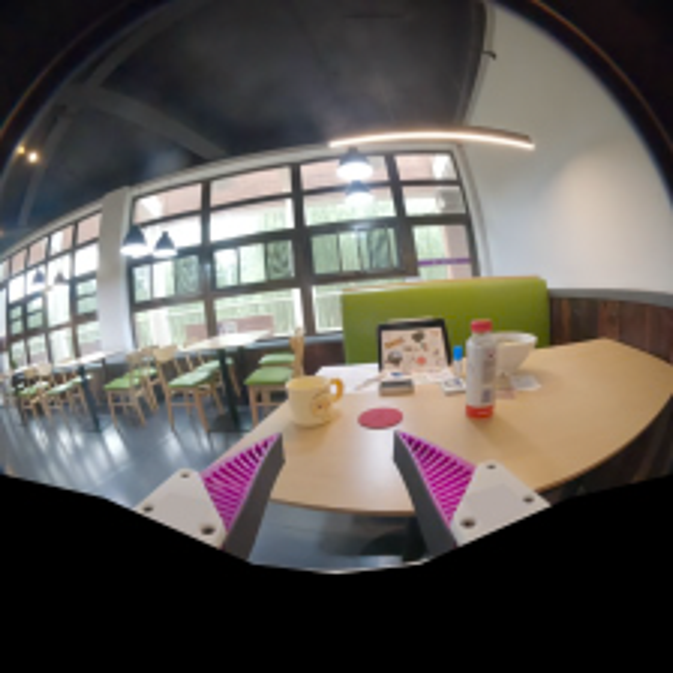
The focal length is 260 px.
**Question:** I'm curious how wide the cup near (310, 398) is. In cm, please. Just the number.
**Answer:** 8.8

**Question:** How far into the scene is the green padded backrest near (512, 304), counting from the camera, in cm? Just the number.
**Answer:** 121.2

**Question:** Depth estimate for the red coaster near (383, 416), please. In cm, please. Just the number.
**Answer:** 50.7

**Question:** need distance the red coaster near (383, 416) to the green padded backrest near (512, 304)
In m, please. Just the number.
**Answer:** 1.169

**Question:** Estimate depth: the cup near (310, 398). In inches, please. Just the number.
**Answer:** 18.7

